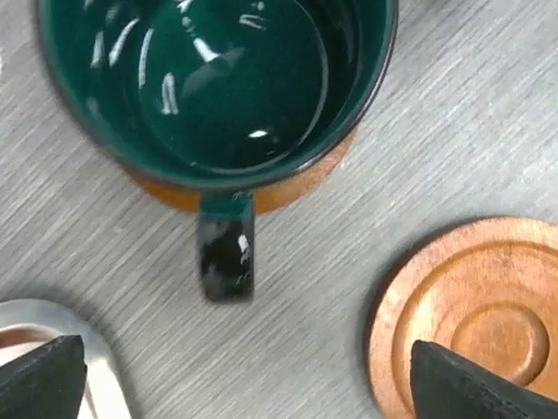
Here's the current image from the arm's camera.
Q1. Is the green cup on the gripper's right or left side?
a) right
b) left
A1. b

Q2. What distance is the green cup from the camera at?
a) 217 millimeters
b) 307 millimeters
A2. a

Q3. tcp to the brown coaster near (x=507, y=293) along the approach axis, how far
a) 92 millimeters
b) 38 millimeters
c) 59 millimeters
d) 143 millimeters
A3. c

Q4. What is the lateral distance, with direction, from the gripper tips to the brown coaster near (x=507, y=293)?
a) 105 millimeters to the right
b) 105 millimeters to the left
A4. a

